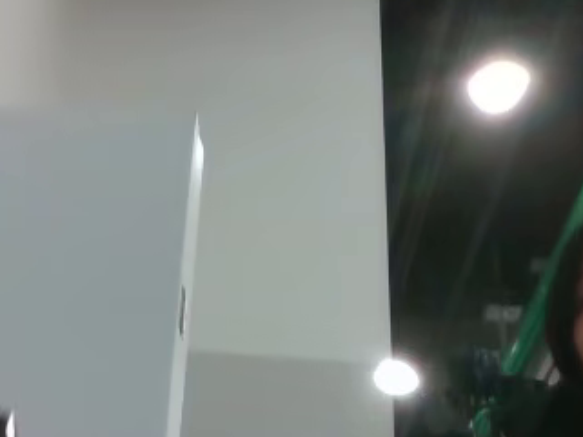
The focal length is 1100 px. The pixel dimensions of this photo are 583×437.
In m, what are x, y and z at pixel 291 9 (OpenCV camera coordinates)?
(-0.002, -0.498, 2.695)

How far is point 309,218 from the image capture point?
7.552ft

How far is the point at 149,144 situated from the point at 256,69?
5.246 feet

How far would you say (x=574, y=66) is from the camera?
419.7 centimetres

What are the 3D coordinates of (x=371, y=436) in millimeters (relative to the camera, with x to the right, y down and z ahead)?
(145, 394, 1993)

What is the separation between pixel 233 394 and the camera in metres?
2.04

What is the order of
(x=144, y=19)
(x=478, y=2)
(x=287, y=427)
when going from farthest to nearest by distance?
1. (x=478, y=2)
2. (x=144, y=19)
3. (x=287, y=427)

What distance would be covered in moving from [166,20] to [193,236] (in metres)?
1.75

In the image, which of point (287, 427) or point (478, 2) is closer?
point (287, 427)

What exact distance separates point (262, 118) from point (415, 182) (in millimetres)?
2237

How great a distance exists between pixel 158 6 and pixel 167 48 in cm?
14.3

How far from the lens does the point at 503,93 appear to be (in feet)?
12.91

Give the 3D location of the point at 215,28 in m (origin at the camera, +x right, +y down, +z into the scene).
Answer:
(-0.181, -0.449, 2.639)

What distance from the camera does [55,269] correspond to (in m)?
0.90

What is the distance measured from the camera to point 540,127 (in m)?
4.41

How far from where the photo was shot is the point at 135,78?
2.52 meters

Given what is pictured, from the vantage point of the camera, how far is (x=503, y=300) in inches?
201.99

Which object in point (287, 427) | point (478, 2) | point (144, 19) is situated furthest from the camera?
point (478, 2)

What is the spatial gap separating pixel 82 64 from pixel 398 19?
177.8 cm

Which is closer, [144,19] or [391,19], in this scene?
[144,19]

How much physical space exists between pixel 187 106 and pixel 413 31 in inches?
70.75

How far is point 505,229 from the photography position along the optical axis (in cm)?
481.0
